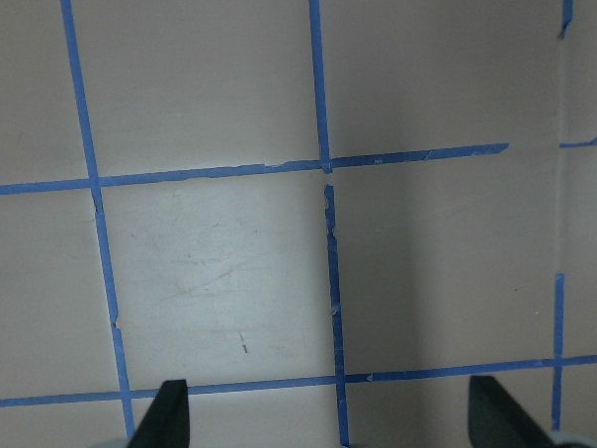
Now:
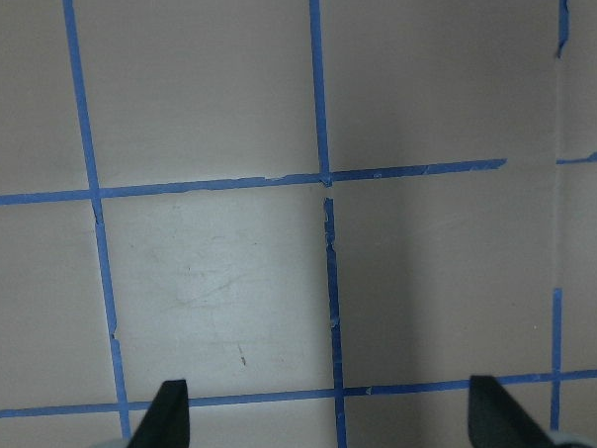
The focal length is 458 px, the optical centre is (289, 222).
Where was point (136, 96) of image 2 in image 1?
[134, 83]
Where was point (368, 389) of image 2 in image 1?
[369, 375]
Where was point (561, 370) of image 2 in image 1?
[563, 355]
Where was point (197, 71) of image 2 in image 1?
[195, 57]
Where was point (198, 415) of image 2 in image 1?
[200, 403]
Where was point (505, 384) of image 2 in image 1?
[507, 371]
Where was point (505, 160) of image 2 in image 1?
[507, 145]
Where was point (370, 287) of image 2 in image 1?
[371, 274]
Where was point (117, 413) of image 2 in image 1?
[119, 401]
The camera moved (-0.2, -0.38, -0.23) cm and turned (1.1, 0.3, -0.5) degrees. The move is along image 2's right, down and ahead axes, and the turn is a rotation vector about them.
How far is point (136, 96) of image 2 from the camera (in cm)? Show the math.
Same point in image 1: (134, 83)
Lens distortion: small
With the camera's turn undone = (134, 83) rotated by (-1.1, -0.3, 0.5) degrees = (133, 91)
Parallax in y = 91 - 96 = -5 px, too small to triangulate
Estimated depth ≈ 45.8 cm
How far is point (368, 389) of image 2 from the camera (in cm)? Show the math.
Same point in image 1: (369, 375)
Lens distortion: small
With the camera's turn undone = (369, 375) rotated by (-1.1, -0.3, 0.5) degrees = (366, 385)
Parallax in y = 385 - 389 = -4 px, too small to triangulate
Estimated depth ≈ 50.8 cm
